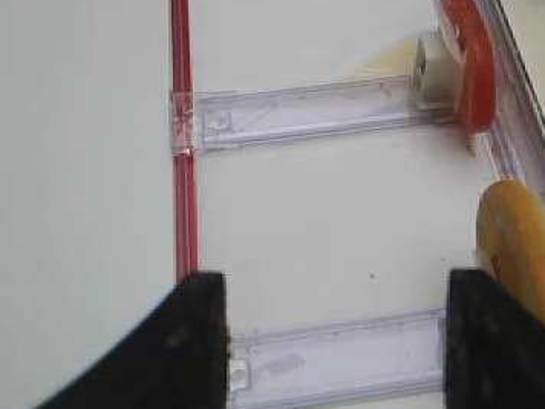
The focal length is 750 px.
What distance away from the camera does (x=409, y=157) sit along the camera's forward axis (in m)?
0.388

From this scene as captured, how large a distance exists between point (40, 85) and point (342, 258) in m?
0.202

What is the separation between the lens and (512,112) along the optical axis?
1.293ft

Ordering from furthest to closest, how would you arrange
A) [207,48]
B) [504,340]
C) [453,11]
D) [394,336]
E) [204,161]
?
1. [207,48]
2. [204,161]
3. [453,11]
4. [394,336]
5. [504,340]

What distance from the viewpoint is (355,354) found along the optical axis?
0.339 m

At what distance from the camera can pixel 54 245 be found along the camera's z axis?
0.381 metres

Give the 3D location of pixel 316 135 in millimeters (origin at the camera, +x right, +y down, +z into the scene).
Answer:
(23, -37, 400)

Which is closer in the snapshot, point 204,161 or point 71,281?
point 71,281

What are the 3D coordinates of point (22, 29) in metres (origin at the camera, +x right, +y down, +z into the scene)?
(-0.149, -0.105, 0.457)

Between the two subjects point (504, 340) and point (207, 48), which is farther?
point (207, 48)

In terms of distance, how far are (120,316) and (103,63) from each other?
0.515 ft

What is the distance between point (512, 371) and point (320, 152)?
0.313 metres

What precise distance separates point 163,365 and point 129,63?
369 millimetres

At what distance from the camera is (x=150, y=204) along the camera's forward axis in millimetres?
388

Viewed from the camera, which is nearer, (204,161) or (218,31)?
(204,161)

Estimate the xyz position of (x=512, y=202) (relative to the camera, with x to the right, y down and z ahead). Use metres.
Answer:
(0.089, 0.000, 0.272)

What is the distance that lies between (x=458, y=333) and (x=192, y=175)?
29.6 centimetres

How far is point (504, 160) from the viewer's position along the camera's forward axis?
15.02 inches

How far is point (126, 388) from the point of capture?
0.084 m

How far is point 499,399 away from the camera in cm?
9.0

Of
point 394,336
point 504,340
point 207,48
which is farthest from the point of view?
point 207,48

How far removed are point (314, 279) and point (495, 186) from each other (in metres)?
0.105

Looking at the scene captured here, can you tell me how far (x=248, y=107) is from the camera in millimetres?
413
